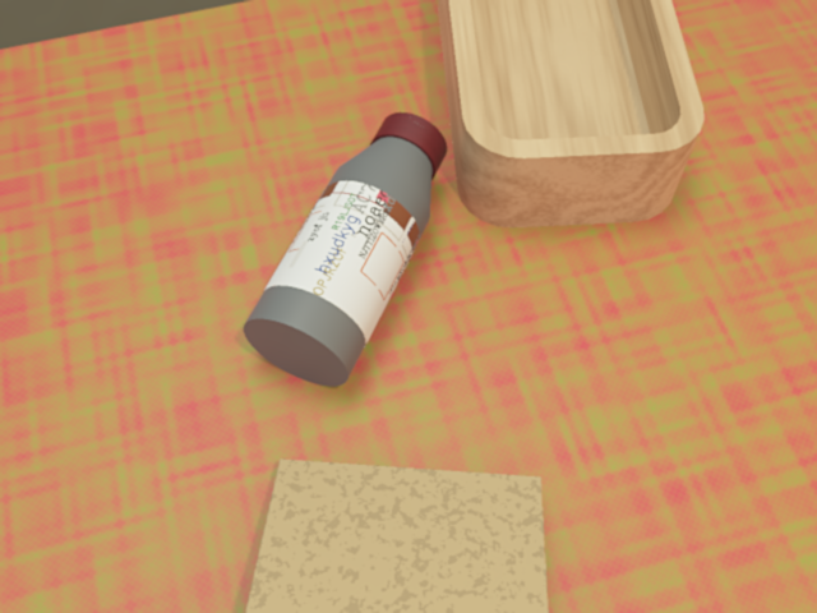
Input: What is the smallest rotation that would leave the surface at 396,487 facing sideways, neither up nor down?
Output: approximately 71°
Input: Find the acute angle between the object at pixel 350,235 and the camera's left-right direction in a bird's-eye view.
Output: approximately 67°
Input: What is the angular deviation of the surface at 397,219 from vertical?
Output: approximately 46°
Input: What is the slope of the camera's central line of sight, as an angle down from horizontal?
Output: approximately 60°
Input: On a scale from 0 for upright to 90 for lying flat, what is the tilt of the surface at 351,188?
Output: approximately 75°
